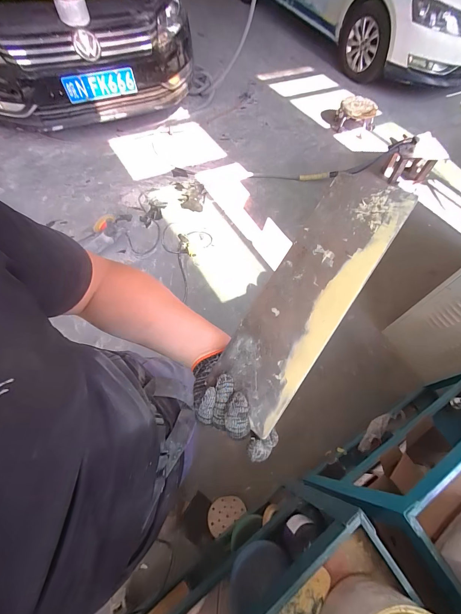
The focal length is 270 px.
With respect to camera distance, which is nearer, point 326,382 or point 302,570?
point 302,570

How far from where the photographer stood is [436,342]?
1022mm

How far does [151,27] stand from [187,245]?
1.773 meters

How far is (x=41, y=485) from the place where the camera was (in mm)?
206

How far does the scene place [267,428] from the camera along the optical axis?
0.951 feet

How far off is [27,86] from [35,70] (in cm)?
11.2

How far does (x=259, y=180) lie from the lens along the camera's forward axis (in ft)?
5.787

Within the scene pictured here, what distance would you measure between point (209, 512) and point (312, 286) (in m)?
1.031

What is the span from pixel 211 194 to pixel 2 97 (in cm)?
148.4

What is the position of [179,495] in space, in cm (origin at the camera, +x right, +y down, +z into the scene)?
(-17.4, 68.0, 104.1)

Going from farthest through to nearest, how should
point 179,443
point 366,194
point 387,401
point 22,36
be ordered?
point 22,36
point 387,401
point 179,443
point 366,194

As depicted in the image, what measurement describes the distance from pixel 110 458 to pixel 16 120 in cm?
250.9

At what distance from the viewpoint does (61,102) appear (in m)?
1.801

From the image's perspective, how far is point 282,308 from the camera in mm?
308

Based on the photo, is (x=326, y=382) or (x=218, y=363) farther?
(x=326, y=382)

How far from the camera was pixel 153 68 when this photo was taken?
6.157 feet

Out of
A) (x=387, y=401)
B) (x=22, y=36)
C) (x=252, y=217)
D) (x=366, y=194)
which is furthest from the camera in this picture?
(x=22, y=36)

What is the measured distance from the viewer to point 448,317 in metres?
0.961

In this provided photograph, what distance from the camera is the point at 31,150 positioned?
6.543ft

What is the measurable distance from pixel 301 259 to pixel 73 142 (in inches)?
93.23

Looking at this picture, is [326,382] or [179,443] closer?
[179,443]

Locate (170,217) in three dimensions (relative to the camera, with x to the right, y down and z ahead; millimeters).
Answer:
(-353, -557, 1669)

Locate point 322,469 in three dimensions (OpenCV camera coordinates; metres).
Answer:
(0.319, 0.546, 0.924)
